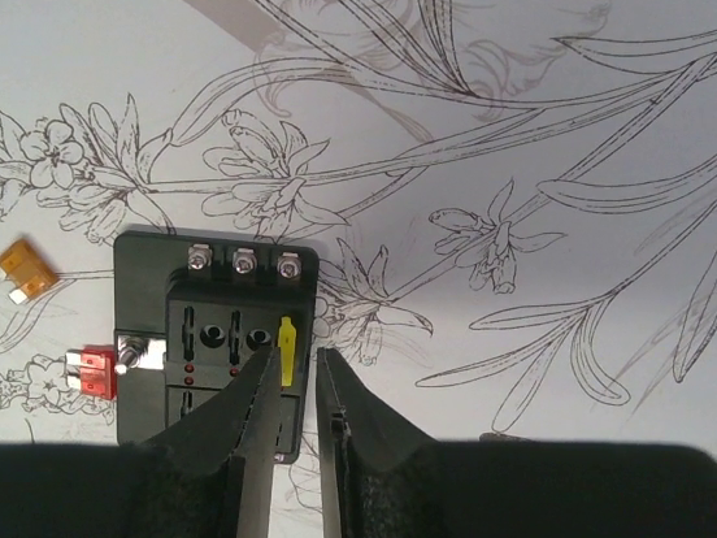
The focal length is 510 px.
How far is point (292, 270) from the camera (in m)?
0.17
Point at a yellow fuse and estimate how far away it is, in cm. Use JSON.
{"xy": [285, 333], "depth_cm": 16.6}
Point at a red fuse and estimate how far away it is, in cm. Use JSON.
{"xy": [91, 376], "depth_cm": 19.1}
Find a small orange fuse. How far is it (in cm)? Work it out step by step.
Pixel: (20, 265)
Edge pixels: (4, 253), (39, 293)
Size in the image = √((39 − 4)² + (293 − 253)²) = 53 px
Physical size ≈ 1.8 cm
Distance from the camera = focal length × physical size / size in the image = 510 × 1.8 / 53 = 17.3 cm
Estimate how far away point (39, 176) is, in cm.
17.2
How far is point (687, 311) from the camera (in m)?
0.18
